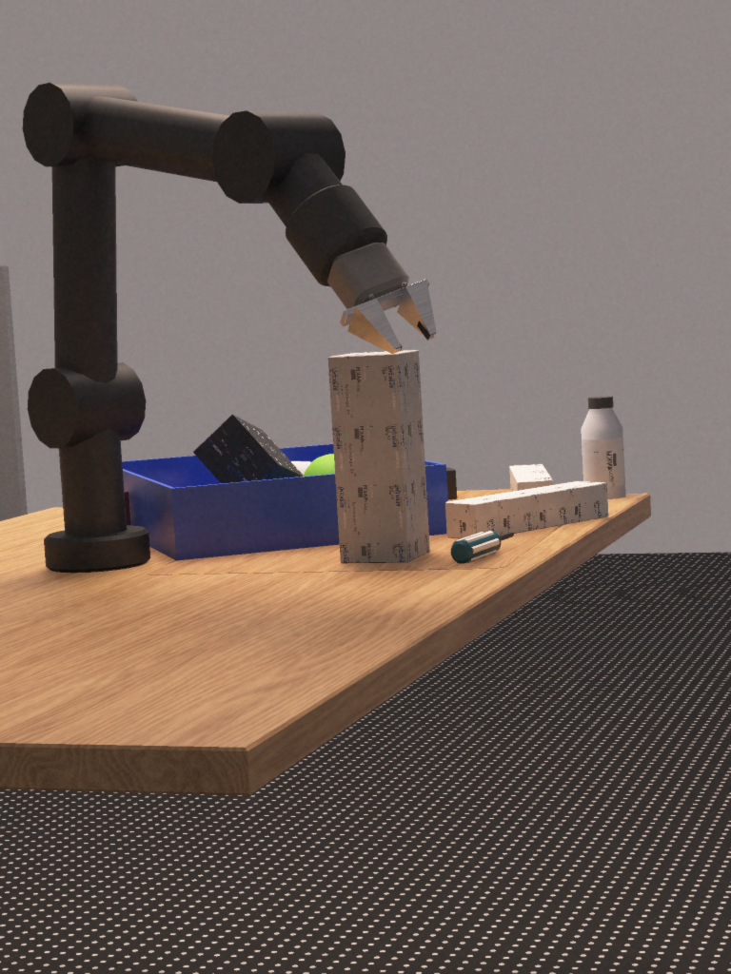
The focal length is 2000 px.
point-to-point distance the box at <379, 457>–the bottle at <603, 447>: 51 centimeters.
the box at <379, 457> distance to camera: 194 centimeters.
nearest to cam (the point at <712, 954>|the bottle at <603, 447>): The bottle at <603, 447>.
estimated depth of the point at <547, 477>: 229 centimeters.
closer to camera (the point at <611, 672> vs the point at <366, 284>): The point at <366, 284>.
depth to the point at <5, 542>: 231 centimeters.
